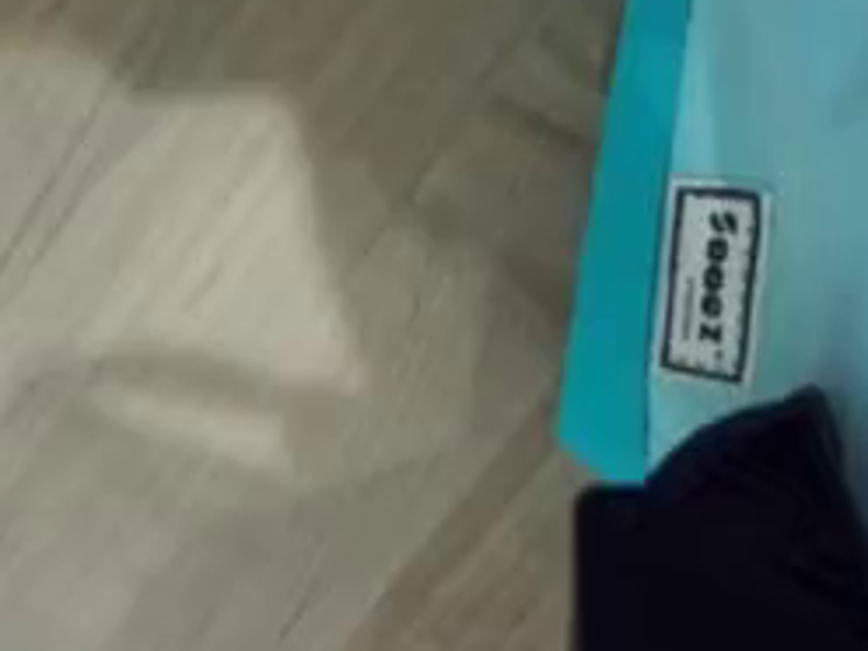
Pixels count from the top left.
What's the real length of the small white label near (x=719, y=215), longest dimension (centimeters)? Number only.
3.0
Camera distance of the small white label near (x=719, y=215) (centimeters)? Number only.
19.9
